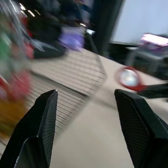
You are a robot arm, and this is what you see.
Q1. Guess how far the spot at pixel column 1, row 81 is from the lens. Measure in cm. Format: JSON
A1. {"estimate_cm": 15.3}

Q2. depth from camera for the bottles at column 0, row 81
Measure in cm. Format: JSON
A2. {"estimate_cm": 15.3}

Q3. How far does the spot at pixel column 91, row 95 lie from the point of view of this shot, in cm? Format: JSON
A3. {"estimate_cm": 36.7}

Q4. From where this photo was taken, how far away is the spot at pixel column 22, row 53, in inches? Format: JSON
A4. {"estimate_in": 6.4}

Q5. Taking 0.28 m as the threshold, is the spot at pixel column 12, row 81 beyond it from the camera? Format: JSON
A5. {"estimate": false}

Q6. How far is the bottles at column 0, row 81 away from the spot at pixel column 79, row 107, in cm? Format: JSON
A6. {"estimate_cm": 18.8}

